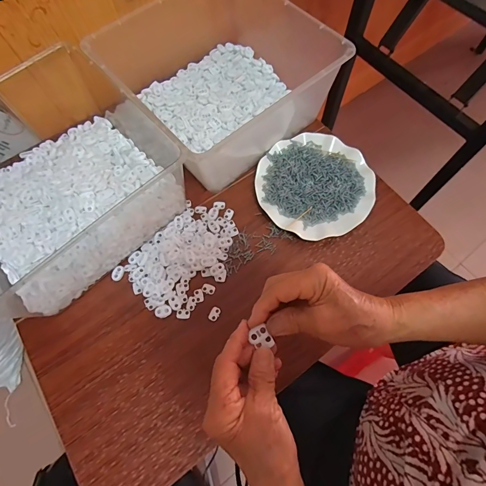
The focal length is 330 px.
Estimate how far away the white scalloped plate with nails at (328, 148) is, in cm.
52.6
